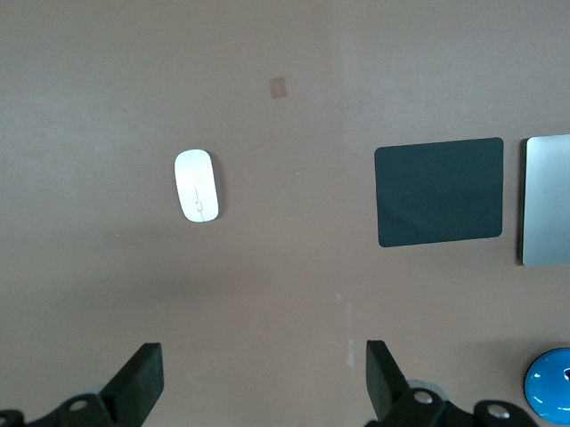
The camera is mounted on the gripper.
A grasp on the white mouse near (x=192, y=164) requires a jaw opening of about 6 centimeters.
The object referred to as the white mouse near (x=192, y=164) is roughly 11 centimeters long.
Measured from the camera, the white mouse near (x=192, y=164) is 53 centimeters away.
